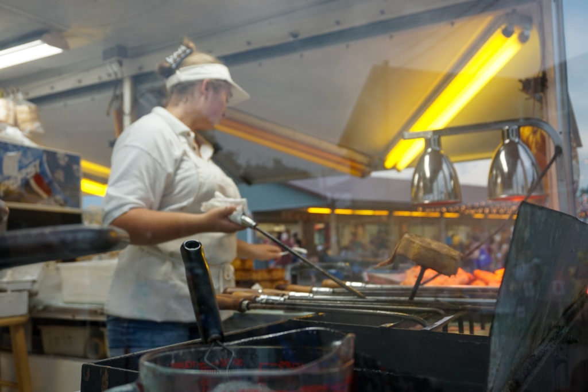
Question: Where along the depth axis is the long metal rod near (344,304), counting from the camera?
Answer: 6.5 ft

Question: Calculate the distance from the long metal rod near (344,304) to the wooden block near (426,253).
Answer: 0.9 ft

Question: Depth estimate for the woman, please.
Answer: 7.1 ft

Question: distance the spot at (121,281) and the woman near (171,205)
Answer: 1.2 ft

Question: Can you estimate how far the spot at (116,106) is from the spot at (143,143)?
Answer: 1.0 ft

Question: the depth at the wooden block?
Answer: 6.6 ft

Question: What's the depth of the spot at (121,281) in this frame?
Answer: 7.7 ft

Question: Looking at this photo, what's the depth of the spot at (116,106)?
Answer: 7.5 ft

